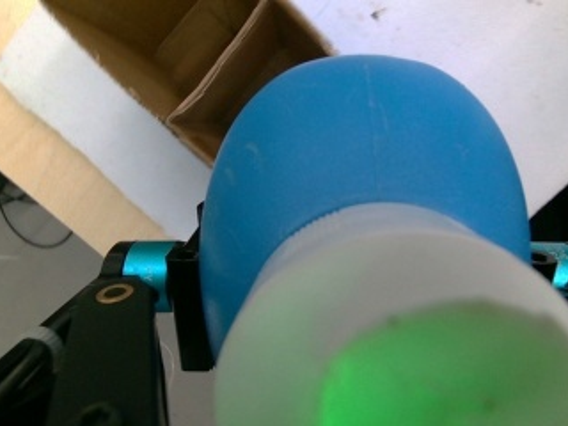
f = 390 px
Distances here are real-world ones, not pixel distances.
The estimated distance from the spot at pixel (x=421, y=22) to the spot at pixel (x=25, y=293) is 134.1 cm.
The estimated distance from the spot at pixel (x=61, y=157) to the spot at pixel (x=55, y=263) is 91.7 cm.
The estimated distance from the spot at pixel (x=501, y=110) to the spot at pixel (x=13, y=274) is 137.3 cm.
In the depth comparison of the spot at pixel (x=25, y=293) and the spot at pixel (x=61, y=157), the closer one is the spot at pixel (x=61, y=157).
The spot at pixel (x=501, y=110) is at a depth of 36.6 cm.
